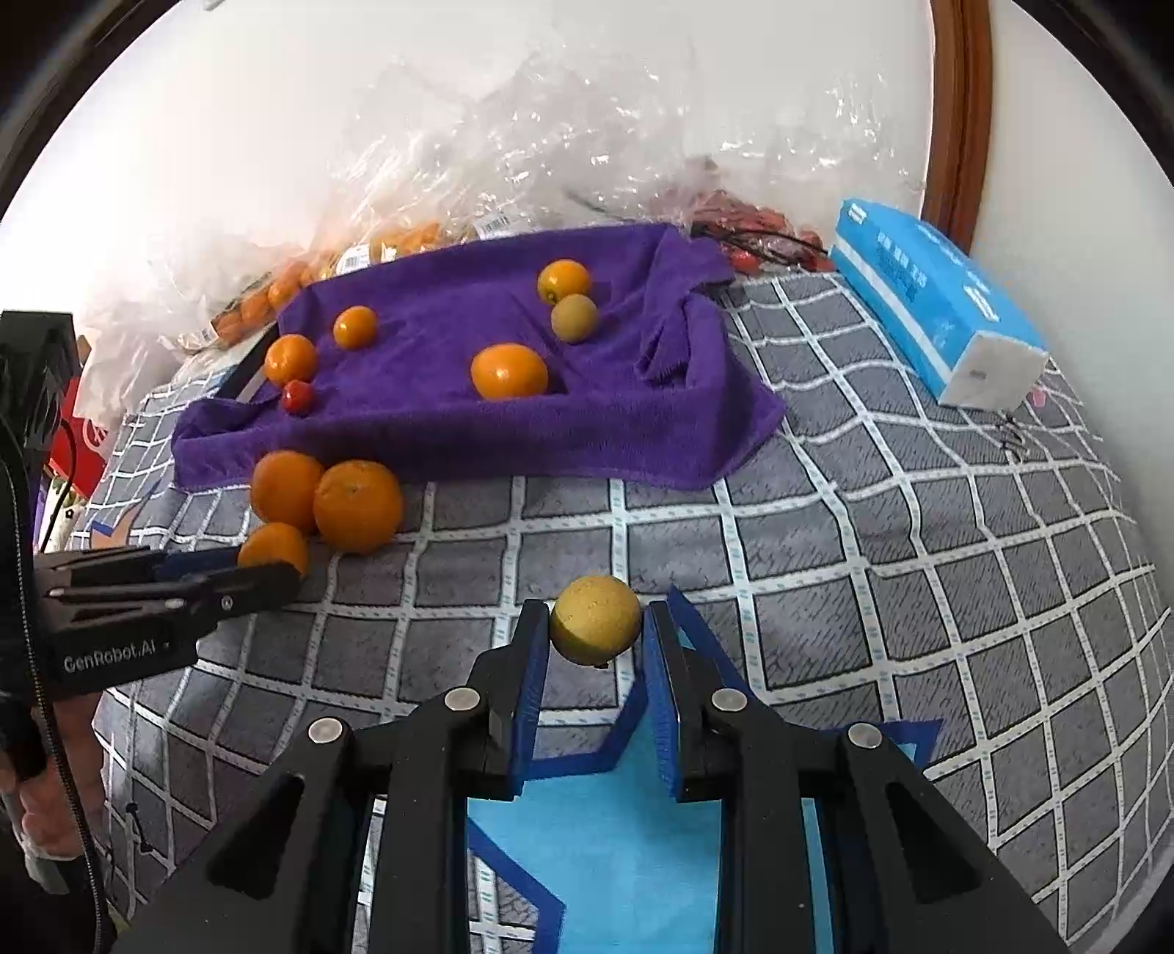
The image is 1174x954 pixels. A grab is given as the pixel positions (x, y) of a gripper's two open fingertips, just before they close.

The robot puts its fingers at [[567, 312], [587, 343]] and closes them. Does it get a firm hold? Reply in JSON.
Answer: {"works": true}

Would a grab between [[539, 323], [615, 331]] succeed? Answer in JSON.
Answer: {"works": true}

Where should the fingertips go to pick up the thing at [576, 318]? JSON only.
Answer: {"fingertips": [[536, 312], [624, 343]]}

